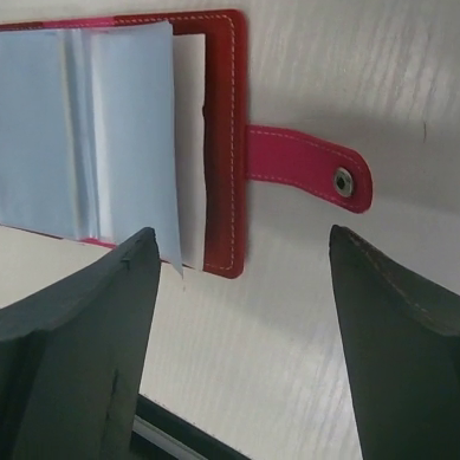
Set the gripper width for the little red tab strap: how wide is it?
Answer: 1.9 cm.
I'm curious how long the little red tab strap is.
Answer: 4.9 cm.
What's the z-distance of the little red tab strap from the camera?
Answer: 16.9 cm.
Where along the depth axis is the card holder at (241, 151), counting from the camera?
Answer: 17.7 cm.
